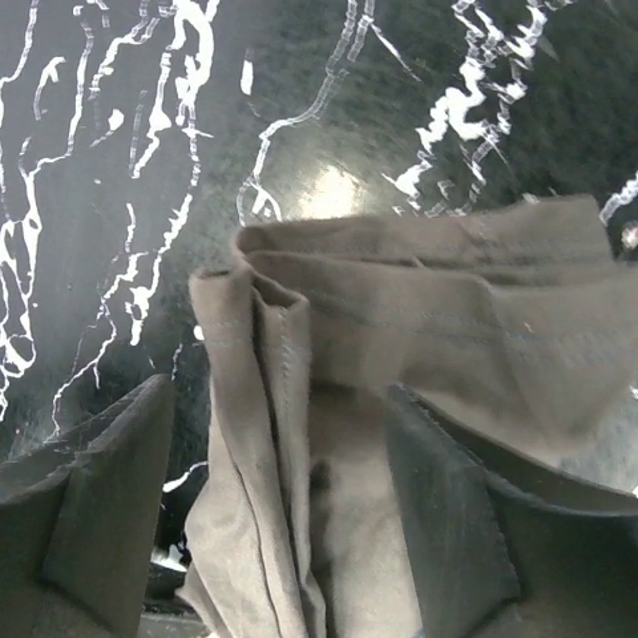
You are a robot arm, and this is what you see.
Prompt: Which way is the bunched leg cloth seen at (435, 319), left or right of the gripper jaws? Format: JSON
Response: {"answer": "right"}

